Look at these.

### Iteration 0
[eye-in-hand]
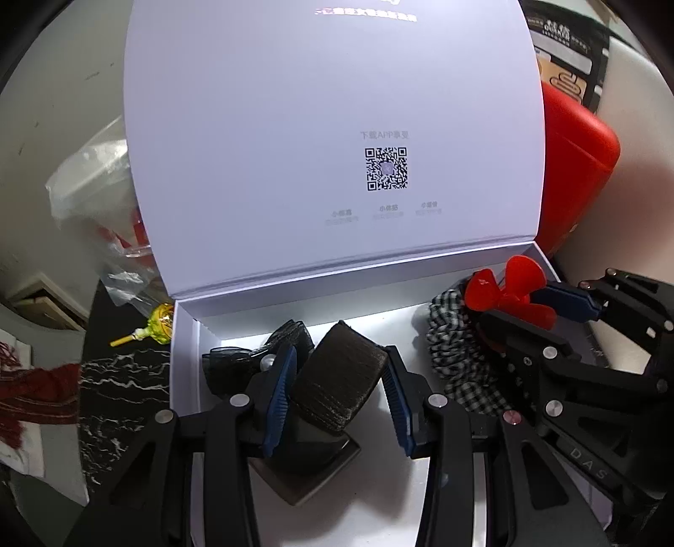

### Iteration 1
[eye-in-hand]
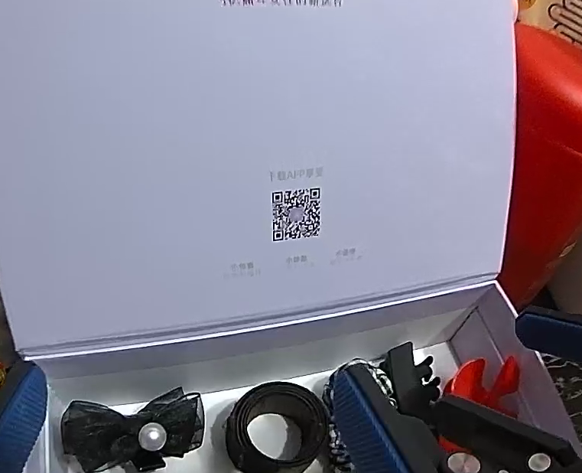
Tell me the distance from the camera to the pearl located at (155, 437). 16.5 cm
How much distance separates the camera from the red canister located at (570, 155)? 19.1 cm
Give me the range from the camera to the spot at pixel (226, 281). 17.3 cm
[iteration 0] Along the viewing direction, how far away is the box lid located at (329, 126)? 8.8 cm
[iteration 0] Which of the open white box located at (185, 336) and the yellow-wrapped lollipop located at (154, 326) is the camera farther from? the yellow-wrapped lollipop
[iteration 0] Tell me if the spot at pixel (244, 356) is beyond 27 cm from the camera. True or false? false
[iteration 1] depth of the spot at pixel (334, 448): 19.9 cm
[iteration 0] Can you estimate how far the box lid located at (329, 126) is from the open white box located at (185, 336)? 11.8 cm
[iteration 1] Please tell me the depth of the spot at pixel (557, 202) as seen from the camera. 21.0 cm
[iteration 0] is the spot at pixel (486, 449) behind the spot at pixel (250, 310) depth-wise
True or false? false
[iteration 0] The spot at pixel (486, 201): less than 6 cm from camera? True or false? false
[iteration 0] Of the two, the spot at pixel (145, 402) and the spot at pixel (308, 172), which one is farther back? the spot at pixel (145, 402)
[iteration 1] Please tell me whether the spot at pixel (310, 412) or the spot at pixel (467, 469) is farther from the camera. the spot at pixel (310, 412)
